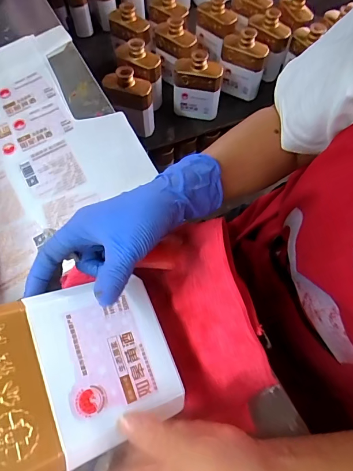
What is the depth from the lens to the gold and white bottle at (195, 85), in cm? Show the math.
Edge pixels: (198, 49), (198, 119)
True span across the view ≈ 17.3 cm
Span in the image = 119 − 49 = 70 px
Focal length ≈ 350 px
Distance = focal length × true span / span in the image = 350 × 17.3 / 70 = 86.5 cm
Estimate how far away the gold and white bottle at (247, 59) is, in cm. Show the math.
Edge pixels: (251, 27), (232, 96)
True span across the view ≈ 18.2 cm
Span in the image = √((251 − 232)² + (96 − 27)²) = 72 px
Distance = focal length × true span / span in the image = 350 × 18.2 / 72 = 88.5 cm
